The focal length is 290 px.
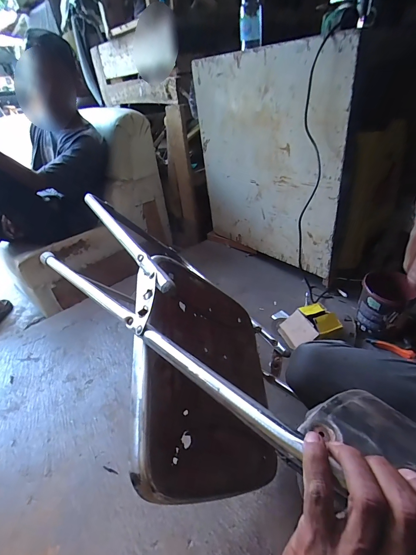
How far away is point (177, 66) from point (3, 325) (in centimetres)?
122.4

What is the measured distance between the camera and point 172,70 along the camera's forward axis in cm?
109.5

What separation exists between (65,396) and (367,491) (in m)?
0.796

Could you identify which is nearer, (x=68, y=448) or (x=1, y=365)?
(x=68, y=448)

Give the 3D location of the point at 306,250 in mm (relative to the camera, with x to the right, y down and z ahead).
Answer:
(333, -91, 1001)

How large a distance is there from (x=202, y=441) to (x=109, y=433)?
0.364m

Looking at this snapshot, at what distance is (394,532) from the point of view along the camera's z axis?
17.8 centimetres

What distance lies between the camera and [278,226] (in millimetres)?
1048

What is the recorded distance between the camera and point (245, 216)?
1.159 m

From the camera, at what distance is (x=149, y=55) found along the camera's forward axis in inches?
45.54

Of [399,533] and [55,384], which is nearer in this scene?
[399,533]

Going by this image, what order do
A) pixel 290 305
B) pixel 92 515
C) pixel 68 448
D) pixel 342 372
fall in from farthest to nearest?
1. pixel 290 305
2. pixel 68 448
3. pixel 92 515
4. pixel 342 372

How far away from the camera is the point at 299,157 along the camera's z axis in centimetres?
86.0

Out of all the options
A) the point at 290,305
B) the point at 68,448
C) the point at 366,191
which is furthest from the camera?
the point at 366,191

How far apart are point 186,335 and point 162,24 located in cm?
106.2

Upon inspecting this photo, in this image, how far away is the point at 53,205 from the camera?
1.176 metres

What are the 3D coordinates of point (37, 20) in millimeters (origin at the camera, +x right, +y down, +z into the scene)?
(-955, -1436, 1646)

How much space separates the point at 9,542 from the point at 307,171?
3.585 feet

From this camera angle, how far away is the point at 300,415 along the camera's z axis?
0.697 meters

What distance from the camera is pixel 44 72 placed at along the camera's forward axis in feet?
3.267

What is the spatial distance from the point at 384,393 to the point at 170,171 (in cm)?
125.3

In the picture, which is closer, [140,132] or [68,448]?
[68,448]

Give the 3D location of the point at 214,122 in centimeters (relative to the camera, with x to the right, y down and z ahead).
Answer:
(2.4, -54.9, 104.2)
